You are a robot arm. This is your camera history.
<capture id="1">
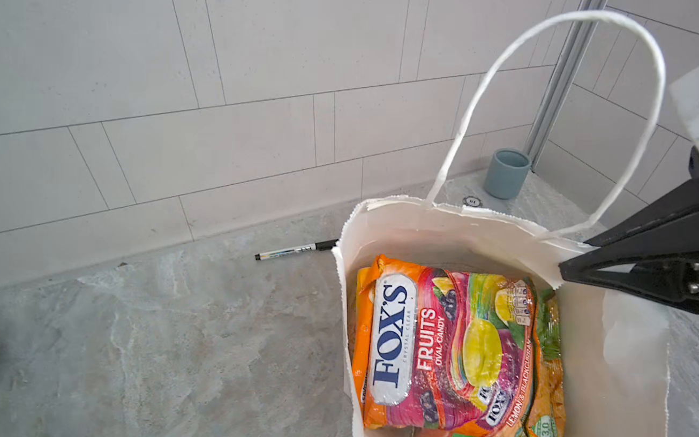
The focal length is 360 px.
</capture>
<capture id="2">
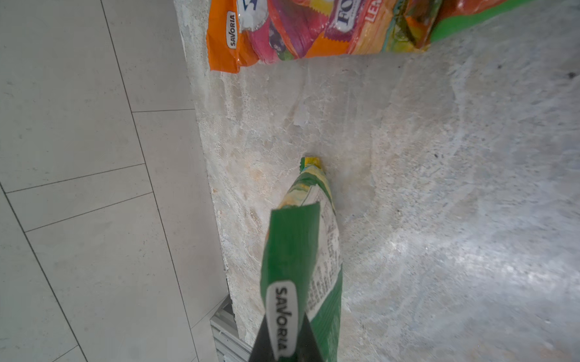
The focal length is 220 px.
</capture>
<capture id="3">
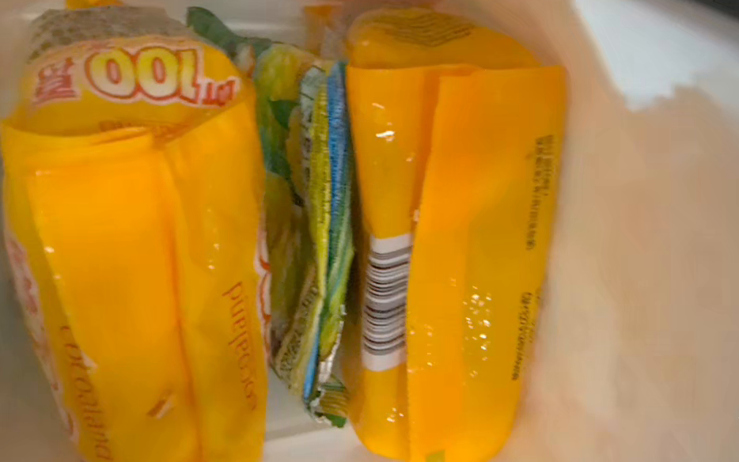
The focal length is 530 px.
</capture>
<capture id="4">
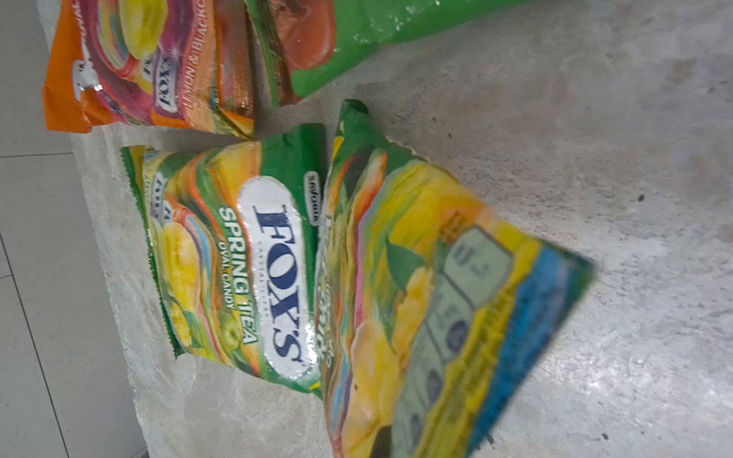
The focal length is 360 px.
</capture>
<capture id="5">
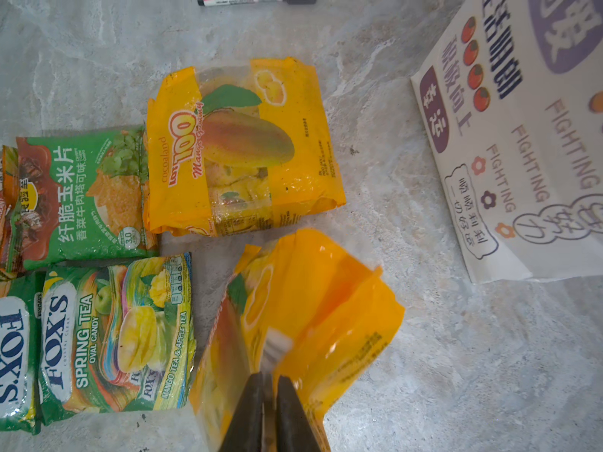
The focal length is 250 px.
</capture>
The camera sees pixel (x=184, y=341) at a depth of 204 millimeters.
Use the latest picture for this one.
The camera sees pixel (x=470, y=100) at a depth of 218 millimeters.
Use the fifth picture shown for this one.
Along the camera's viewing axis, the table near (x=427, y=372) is 240 millimeters out.
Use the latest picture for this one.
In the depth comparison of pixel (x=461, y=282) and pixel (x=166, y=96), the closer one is pixel (x=166, y=96).
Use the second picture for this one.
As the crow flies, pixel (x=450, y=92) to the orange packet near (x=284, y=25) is 106 millimeters.
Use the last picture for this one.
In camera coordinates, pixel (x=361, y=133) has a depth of 283 millimeters.
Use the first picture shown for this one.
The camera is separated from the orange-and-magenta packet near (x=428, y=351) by 260 millimeters.
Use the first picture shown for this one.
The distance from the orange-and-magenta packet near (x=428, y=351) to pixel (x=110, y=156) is 520 millimeters.
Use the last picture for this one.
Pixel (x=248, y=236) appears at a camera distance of 254 millimeters.
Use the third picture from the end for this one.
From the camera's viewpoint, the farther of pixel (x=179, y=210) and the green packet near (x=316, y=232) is the green packet near (x=316, y=232).
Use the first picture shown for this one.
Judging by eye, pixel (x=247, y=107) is 593 millimeters from the camera.
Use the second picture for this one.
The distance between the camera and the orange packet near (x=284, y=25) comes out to 139 millimeters.
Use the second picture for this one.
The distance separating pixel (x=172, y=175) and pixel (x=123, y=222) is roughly 80 millimeters.
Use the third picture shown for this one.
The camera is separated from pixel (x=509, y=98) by 148 millimeters.
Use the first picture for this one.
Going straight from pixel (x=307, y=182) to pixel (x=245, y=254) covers 188 millimeters.
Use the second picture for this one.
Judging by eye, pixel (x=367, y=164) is 166 millimeters from the camera.
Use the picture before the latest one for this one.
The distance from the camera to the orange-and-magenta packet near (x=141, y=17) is 192 millimeters.
